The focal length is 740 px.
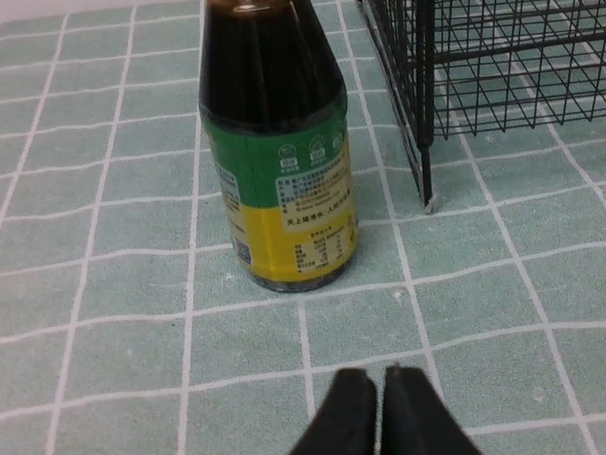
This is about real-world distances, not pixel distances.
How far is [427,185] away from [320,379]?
113 millimetres

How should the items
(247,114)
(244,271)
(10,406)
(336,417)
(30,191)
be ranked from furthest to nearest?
(30,191) → (244,271) → (10,406) → (247,114) → (336,417)

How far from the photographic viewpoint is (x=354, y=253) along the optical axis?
340 millimetres

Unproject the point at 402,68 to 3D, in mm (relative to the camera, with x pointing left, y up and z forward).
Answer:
(-48, 78, 361)

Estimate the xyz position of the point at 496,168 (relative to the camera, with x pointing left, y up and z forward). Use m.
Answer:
(-0.099, 0.030, 0.375)

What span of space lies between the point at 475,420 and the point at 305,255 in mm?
96

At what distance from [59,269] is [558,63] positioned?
0.307 m

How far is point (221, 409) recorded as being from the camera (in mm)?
285

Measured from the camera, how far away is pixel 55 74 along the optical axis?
0.496m

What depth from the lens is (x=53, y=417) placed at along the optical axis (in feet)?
0.961

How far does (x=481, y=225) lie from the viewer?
344 millimetres

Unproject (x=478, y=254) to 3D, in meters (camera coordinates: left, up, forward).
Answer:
(-0.079, -0.012, 0.330)

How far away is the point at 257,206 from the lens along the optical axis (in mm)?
294

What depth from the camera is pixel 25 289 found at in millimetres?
349

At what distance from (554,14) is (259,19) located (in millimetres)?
310

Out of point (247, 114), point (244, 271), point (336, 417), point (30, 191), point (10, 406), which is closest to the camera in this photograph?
point (336, 417)

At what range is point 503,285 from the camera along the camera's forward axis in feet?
1.030

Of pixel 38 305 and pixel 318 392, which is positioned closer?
pixel 318 392

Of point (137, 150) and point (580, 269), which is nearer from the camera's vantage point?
point (580, 269)

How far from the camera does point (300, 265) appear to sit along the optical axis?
31.3 cm

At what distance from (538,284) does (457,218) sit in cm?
5.4

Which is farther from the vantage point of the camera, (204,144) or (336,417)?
(204,144)

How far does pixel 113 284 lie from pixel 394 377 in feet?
0.839
